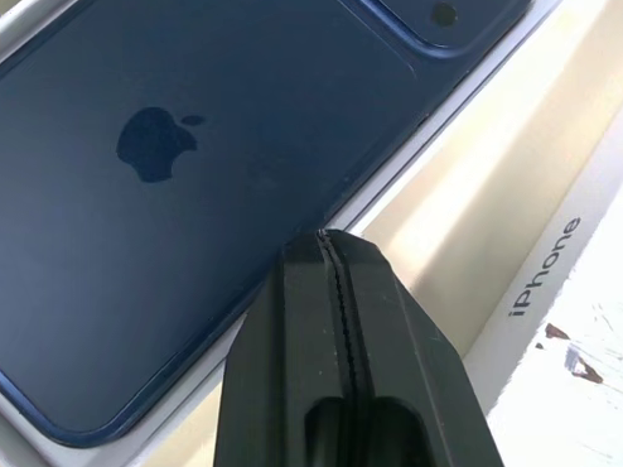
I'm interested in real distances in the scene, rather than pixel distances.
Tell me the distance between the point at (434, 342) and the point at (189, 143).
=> 0.062 m
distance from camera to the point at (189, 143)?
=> 0.101 m
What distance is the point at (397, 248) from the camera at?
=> 0.124 m
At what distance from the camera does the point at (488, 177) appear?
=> 0.131 m
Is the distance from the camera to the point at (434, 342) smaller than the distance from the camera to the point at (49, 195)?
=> Yes
